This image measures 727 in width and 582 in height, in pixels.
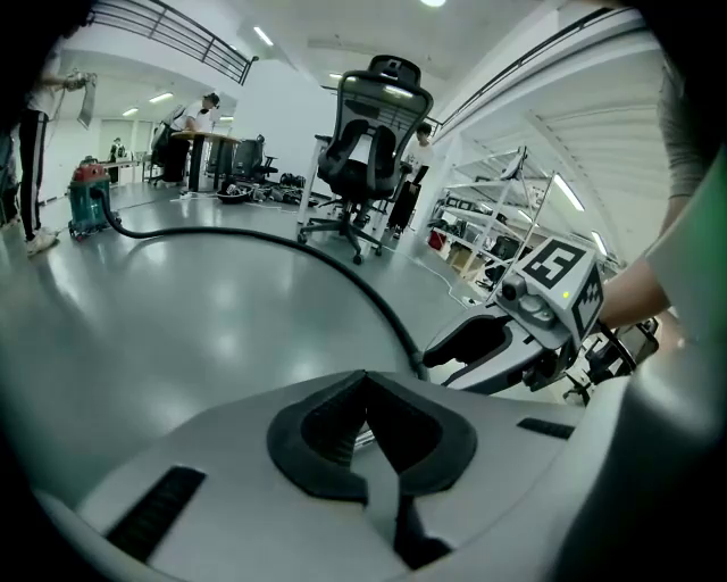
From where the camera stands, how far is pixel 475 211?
207.3 centimetres

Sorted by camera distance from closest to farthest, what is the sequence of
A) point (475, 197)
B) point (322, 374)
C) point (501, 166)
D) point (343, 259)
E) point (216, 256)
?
point (322, 374) → point (216, 256) → point (343, 259) → point (501, 166) → point (475, 197)

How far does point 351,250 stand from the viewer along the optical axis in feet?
4.092

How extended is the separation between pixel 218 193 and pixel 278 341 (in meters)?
1.946

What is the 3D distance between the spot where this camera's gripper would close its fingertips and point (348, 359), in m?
0.385

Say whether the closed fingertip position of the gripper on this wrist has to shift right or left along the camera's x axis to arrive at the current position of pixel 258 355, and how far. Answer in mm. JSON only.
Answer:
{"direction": "left", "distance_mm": 272}

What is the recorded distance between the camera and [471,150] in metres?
3.014

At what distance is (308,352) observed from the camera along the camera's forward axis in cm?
43.9

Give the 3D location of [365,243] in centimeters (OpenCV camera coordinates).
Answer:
(1.6, -40.2, 153.4)

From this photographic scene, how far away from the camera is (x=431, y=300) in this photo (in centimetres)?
97.5

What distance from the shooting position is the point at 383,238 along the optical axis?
2051mm

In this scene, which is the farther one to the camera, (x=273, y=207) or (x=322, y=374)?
(x=273, y=207)

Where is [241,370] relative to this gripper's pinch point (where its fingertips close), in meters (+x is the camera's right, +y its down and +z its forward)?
(-0.291, 0.138, 0.219)

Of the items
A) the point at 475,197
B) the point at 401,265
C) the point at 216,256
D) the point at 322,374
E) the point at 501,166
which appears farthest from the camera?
the point at 475,197

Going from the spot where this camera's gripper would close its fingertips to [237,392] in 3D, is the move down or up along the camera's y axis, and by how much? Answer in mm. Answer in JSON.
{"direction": "down", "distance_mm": 170}

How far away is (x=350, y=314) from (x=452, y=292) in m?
0.952

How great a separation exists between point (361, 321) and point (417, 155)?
9.209 ft

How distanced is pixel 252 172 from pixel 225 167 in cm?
95.9

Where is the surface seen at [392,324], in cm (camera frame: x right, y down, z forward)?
(11.2, 14.1, 65.0)

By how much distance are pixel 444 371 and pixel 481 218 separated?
6.445 feet

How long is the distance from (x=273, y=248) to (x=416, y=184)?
2370 millimetres

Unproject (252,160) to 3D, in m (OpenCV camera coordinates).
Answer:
(-2.537, -2.920, 3.008)

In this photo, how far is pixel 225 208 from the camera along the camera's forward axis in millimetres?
1247

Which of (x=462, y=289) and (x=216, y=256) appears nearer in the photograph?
(x=216, y=256)

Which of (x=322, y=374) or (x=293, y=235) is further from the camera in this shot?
(x=293, y=235)

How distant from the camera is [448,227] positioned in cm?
260.8

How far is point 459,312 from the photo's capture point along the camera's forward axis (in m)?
0.973
